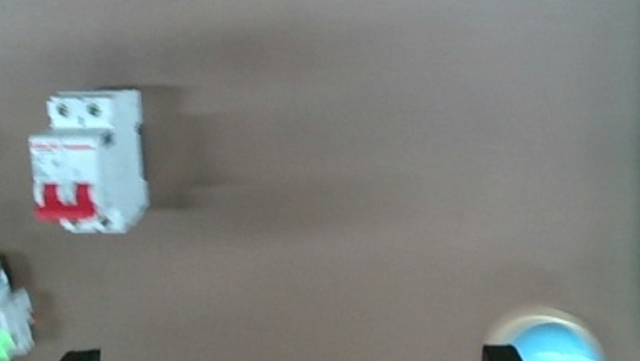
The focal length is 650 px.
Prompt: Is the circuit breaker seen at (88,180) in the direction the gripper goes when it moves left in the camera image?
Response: Yes

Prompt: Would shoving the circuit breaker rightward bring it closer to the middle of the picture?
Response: Yes

